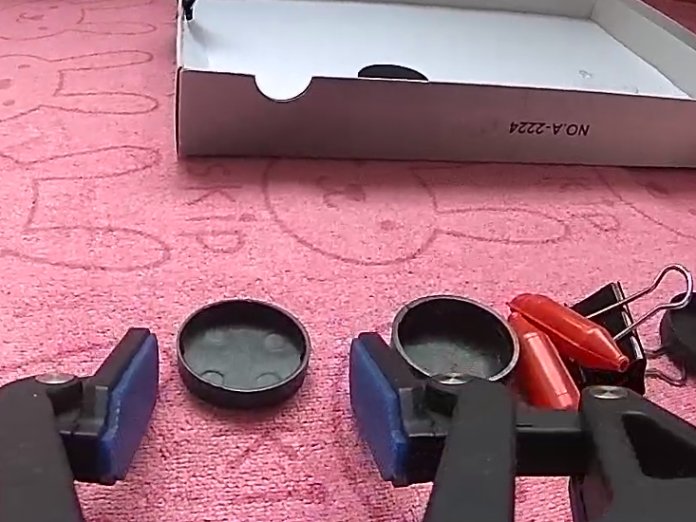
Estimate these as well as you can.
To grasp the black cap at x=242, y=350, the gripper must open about 3.4 cm.
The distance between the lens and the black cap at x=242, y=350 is 17.7 cm.
